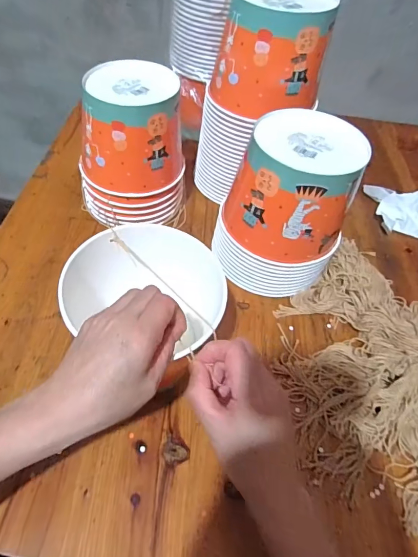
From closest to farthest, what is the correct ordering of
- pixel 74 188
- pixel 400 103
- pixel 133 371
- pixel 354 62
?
pixel 133 371
pixel 74 188
pixel 354 62
pixel 400 103

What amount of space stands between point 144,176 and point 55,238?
0.178 meters

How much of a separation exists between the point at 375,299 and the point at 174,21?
0.538 metres

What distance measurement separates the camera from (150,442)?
0.419 metres

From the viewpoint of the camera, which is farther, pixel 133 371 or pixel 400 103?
pixel 400 103

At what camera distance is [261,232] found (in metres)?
0.466

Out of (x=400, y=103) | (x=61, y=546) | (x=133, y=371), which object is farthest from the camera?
(x=400, y=103)

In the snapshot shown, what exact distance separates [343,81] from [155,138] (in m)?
0.542

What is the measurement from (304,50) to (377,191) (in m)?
0.314

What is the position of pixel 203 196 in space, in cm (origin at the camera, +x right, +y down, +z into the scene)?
(-1.4, -15.0, 64.8)

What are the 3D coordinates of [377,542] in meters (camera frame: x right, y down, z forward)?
(0.152, 0.243, 0.408)

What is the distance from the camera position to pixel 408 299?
589mm

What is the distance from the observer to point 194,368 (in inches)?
13.07

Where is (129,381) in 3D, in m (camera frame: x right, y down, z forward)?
(-0.060, 0.073, 0.276)

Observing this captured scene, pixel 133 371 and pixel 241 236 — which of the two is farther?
pixel 241 236

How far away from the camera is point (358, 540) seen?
1.333 feet

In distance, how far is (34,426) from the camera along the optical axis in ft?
0.838

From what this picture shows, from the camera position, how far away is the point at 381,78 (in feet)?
2.607

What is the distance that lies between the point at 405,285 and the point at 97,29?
0.774 metres

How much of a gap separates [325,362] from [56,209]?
1.499 feet

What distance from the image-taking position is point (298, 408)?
0.466 meters

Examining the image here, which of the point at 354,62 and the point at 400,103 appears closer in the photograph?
the point at 354,62

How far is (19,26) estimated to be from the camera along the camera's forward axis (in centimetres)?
72.5
